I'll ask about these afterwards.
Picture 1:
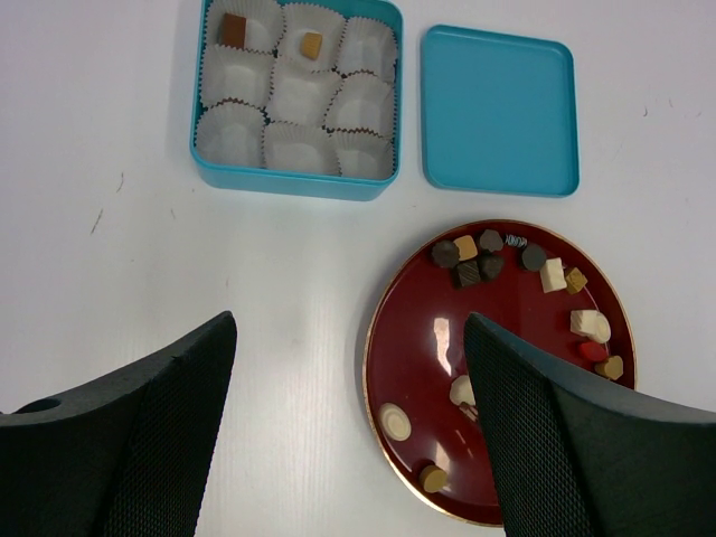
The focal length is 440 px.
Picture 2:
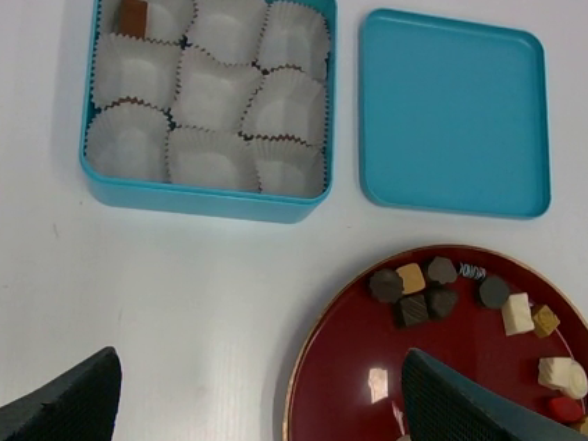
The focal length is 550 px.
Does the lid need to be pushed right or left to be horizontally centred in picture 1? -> left
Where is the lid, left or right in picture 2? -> right
